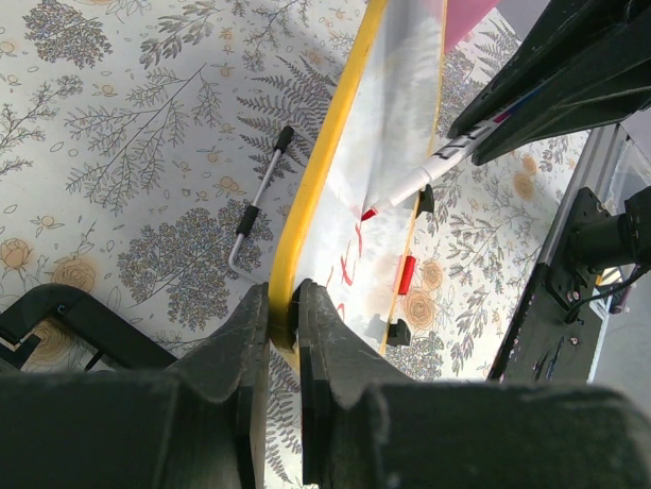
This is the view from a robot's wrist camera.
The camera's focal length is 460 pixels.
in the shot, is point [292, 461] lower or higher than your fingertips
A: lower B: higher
A
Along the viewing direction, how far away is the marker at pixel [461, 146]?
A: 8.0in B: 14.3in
A
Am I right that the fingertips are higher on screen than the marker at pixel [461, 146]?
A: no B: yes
A
